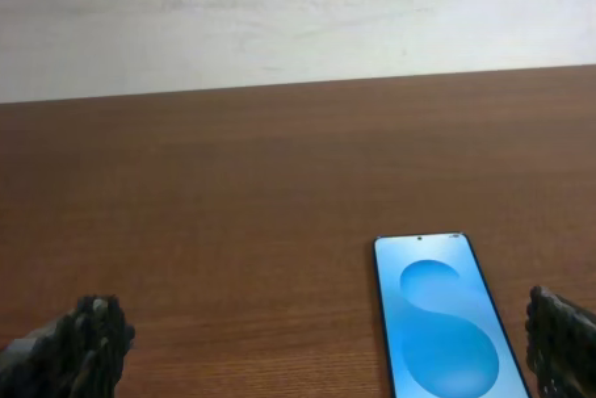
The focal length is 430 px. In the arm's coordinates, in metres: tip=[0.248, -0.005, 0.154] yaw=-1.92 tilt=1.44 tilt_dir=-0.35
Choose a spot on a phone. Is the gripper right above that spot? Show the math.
Phone: pixel (450, 351)
Where the gripper would land: below the picture
Gap right in the picture ≈ 0.070 m
Gap up in the picture ≈ 0.098 m
Picture right, in the arm's axes = (cos(yaw), sin(yaw)) = (cos(-1.92), sin(-1.92)) = (-0.342, -0.940)
Picture up, in the arm's axes = (-sin(yaw), cos(yaw)) = (0.940, -0.342)
Move = gap right * picture right + gap up * picture up = 0.070 * (-0.342, -0.940) + 0.098 * (0.940, -0.342) = (0.068, -0.099) m
Target = tip + move = (0.248, -0.005) + (0.068, -0.099) = (0.316, -0.104) m
Distance to move = sqrt(0.068^2 + (-0.099)^2) = 0.120 m
Lined up (within 0.02 m)? 0.120 >= 0.02, so no
